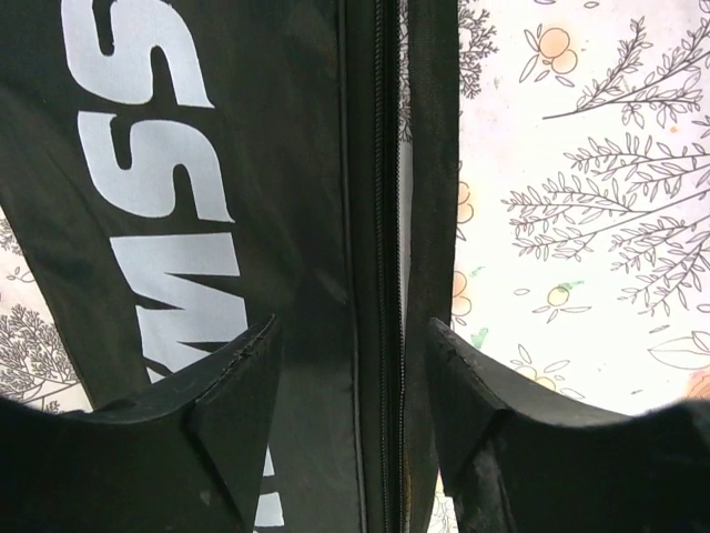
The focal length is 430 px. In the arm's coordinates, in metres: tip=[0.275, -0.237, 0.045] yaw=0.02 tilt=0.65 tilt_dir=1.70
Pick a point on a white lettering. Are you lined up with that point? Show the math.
White lettering: at (163, 144)
Where the gripper would land if lowered vertically: (357, 304)
Offset right in the image ≈ -0.072 m
Offset up in the image ≈ 0.061 m
Image right, in the arm's axes = (cos(yaw), sin(yaw)) = (cos(0.02), sin(0.02)) = (1.000, 0.020)
Image up, in the arm's axes = (-sin(yaw), cos(yaw)) = (-0.020, 1.000)
Move = offset right × image right + offset up × image up = -0.072 × (1.000, 0.020) + 0.061 × (-0.020, 1.000) = (-0.073, 0.060) m
Target = tip + move = (0.275, -0.237) + (-0.073, 0.060) = (0.202, -0.177) m
Length of the move = √((-0.073)² + 0.060²) = 0.094 m
Lined up (within 0.02 m)? 0.094 ≥ 0.02, so no
